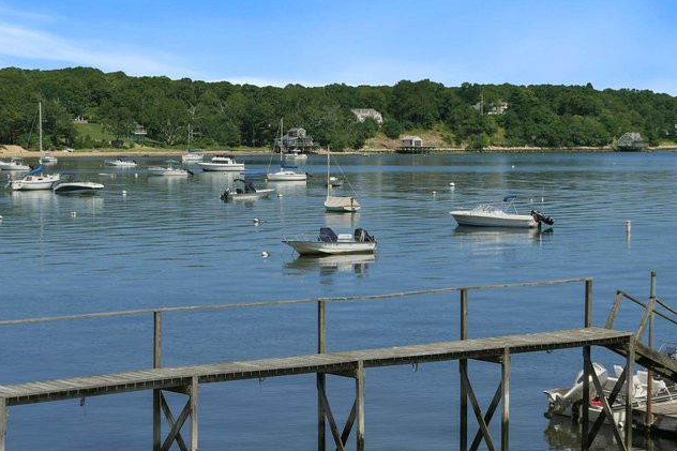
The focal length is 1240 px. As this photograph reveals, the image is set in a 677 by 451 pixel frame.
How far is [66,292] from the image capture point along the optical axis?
63.5 metres

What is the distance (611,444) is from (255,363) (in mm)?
11491

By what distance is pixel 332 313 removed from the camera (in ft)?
182

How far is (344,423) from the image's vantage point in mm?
34758

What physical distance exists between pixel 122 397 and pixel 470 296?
24269mm

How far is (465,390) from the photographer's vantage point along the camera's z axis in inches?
1143

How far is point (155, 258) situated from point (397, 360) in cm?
5439

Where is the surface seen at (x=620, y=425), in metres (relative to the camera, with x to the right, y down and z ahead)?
(7.37, 5.23, 32.31)

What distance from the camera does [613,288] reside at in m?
64.1

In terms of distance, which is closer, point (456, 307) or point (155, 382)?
point (155, 382)

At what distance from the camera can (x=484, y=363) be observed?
4348cm

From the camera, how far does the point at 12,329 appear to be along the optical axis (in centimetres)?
5264

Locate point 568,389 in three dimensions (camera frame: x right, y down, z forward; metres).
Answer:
(6.60, 4.71, 35.57)

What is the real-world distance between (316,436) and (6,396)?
11713 mm

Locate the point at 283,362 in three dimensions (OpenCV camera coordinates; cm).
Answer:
(-114, 286, 2603)

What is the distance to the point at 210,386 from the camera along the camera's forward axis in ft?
129

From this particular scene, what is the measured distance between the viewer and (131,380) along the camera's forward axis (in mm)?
24177

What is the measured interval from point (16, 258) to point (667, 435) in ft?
184

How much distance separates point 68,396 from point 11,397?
3.72ft
